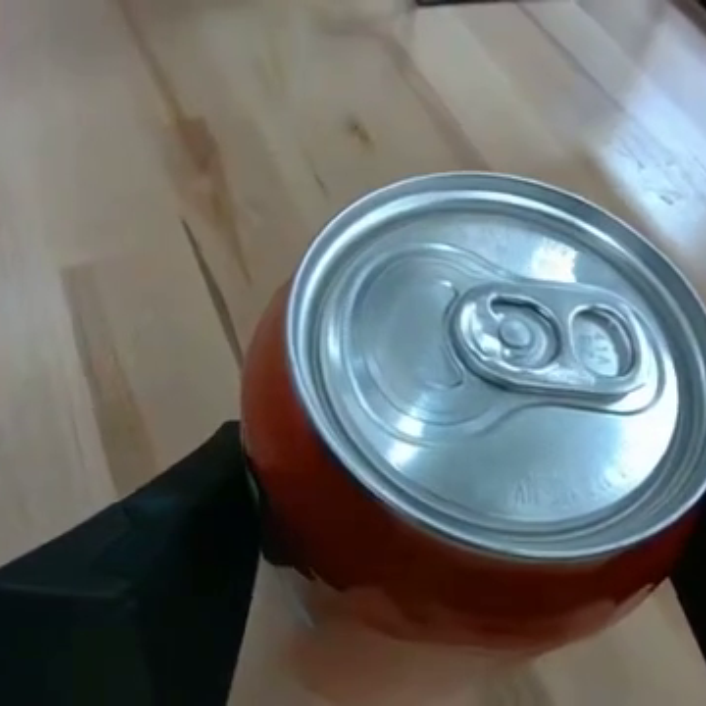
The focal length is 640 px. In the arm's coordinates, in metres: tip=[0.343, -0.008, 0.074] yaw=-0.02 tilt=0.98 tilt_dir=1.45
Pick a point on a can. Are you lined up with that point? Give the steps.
Can: pixel (489, 375)
Where the gripper would land if it went straight down: (475, 454)
Gap right in the image: about -0.006 m (as if seen from straight overhead; perspective puts the point's pixel right of the landing spot)
Gap up in the image: about -0.006 m (as if seen from straight overhead; perspective puts the point's pixel above the landing spot)
Image right, in the arm's axes = (cos(yaw), sin(yaw)) = (cos(-0.02), sin(-0.02)) = (1.000, -0.020)
Image up, in the arm's axes = (-sin(yaw), cos(yaw)) = (0.020, 1.000)
Move = gap right * image right + gap up * image up = -0.006 * (1.000, -0.020) + (-0.006) * (0.020, 1.000) = (-0.006, -0.006) m
New position = tip + move = (0.343, -0.008) + (-0.006, -0.006) = (0.337, -0.014) m
Length of the move = sqrt((-0.006)^2 + (-0.006)^2) = 0.008 m
Lined up (within 0.02 m)? 0.008 < 0.02, so yes
